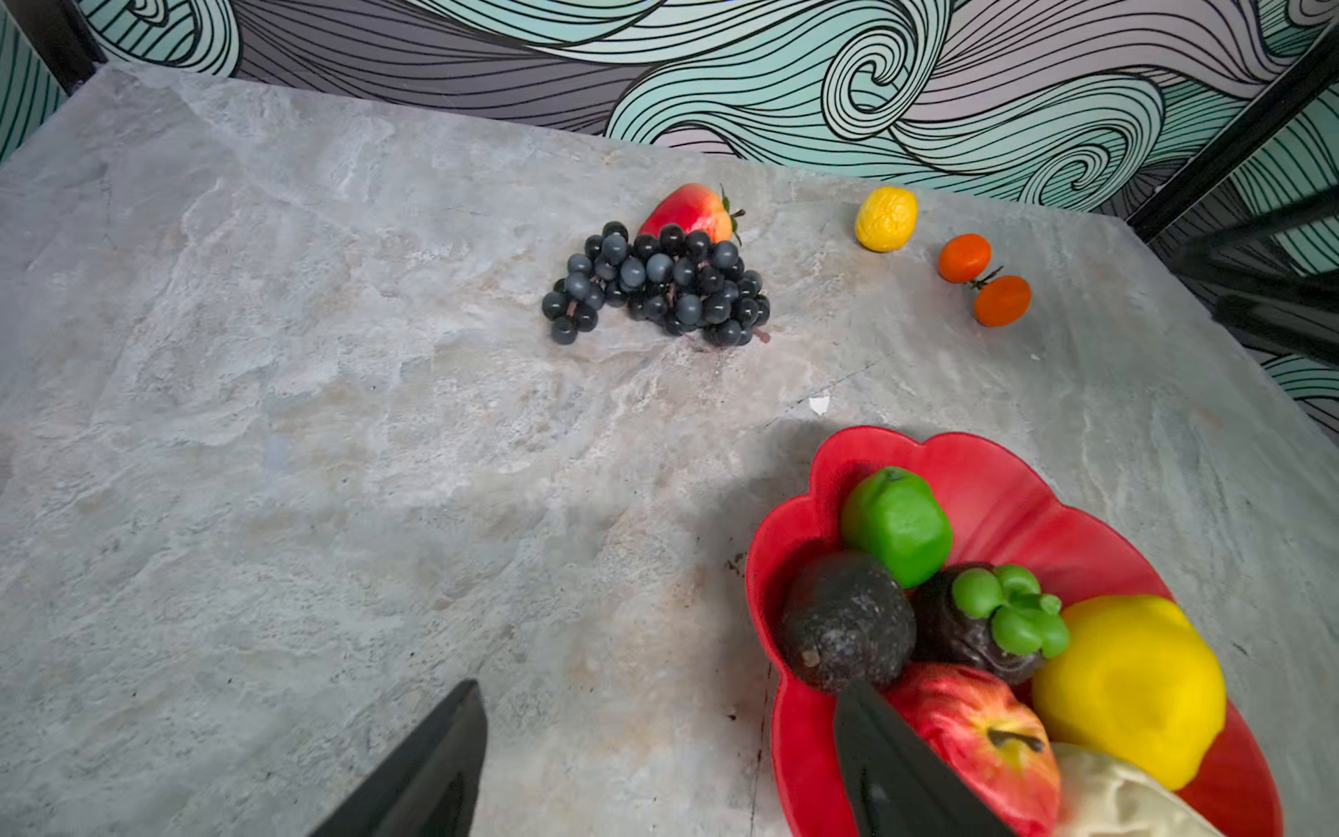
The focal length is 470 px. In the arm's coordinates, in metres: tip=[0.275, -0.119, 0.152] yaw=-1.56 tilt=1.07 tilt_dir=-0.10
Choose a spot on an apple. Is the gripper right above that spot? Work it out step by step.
Apple: at (959, 707)
Where the gripper would land: (592, 743)
Error right in the picture ≈ 0.140 m
Error up in the picture ≈ 0.007 m
Picture right, in the arm's axes = (cos(yaw), sin(yaw)) = (cos(-1.56), sin(-1.56)) = (0.011, -1.000)
Picture up, in the arm's axes = (-sin(yaw), cos(yaw)) = (1.000, 0.011)
Move = error right × picture right + error up × picture up = 0.140 × (0.011, -1.000) + 0.007 × (1.000, 0.011) = (0.009, -0.140) m
Goal = tip + move = (0.275, -0.119) + (0.009, -0.140) = (0.284, -0.259) m
Distance to move = √(0.009² + (-0.140)²) = 0.140 m
Lined up (within 0.02 m)? 0.140 ≥ 0.02, so no
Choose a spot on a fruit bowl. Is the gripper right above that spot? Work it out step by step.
Fruit bowl: at (1006, 513)
Where the gripper would land: (592, 743)
Error right in the picture ≈ 0.243 m
Error up in the picture ≈ 0.110 m
Picture right, in the arm's axes = (cos(yaw), sin(yaw)) = (cos(-1.56), sin(-1.56)) = (0.011, -1.000)
Picture up, in the arm's axes = (-sin(yaw), cos(yaw)) = (1.000, 0.011)
Move = error right × picture right + error up × picture up = 0.243 × (0.011, -1.000) + 0.110 × (1.000, 0.011) = (0.113, -0.242) m
Goal = tip + move = (0.275, -0.119) + (0.113, -0.242) = (0.388, -0.361) m
Distance to move = √(0.113² + (-0.242)²) = 0.267 m
Lined up (within 0.02 m)? 0.267 ≥ 0.02, so no
